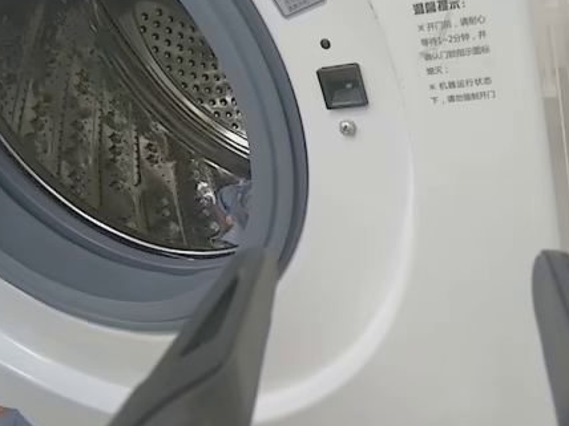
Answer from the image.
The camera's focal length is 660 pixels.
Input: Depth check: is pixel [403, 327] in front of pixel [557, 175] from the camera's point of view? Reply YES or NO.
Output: NO.
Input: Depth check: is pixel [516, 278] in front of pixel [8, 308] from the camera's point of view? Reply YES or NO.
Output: YES.
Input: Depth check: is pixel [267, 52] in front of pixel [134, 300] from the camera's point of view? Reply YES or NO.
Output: YES.
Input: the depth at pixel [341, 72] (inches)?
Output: Approx. 12.3 in.
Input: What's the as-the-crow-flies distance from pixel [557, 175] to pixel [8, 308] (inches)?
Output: Approx. 17.4 in.
